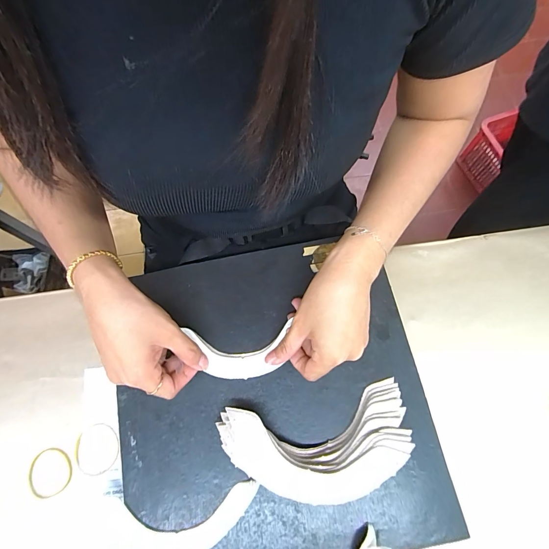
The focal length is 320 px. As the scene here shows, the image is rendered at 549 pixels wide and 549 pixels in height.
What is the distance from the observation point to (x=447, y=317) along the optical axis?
1.198 feet

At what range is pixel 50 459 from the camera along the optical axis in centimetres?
32.6

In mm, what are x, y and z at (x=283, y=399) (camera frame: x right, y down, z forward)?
(9, 126, 320)

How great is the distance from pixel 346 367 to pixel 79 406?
0.287 metres

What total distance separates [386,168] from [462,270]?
168mm

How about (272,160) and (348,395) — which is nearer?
(272,160)

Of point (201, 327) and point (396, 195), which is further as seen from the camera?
point (201, 327)

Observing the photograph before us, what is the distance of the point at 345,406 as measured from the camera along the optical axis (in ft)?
1.034

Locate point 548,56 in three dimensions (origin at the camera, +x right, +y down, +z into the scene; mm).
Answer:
(411, -327, 477)

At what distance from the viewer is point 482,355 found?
35.9 cm

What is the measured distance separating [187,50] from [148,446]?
327mm

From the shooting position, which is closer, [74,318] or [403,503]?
[403,503]

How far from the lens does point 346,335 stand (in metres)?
0.274

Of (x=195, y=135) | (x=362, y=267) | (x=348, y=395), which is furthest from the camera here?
(x=348, y=395)

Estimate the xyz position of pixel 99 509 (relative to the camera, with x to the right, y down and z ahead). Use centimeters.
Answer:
(-17.1, 22.9, 30.9)

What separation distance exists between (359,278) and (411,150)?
0.441ft

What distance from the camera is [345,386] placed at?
322 mm

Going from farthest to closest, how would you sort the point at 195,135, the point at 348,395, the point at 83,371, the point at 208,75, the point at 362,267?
1. the point at 83,371
2. the point at 348,395
3. the point at 362,267
4. the point at 195,135
5. the point at 208,75

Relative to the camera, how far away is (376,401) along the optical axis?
30.7cm

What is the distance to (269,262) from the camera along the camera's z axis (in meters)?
0.367

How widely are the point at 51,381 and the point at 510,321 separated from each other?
1.706ft

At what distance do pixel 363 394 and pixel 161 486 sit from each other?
0.211 meters

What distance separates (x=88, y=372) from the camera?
0.355 m
